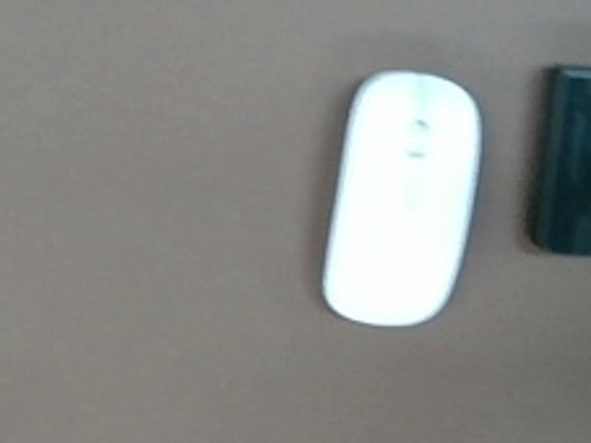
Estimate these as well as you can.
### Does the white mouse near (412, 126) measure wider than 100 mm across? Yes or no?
no

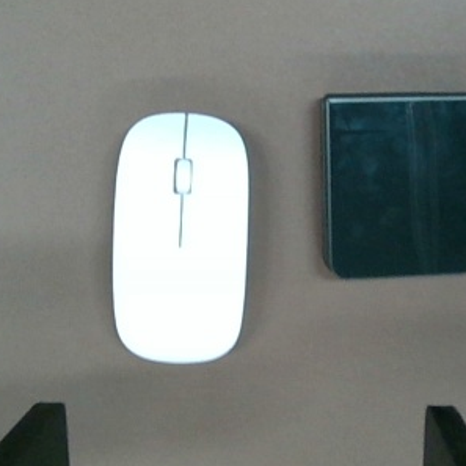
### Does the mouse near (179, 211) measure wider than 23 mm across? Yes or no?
yes

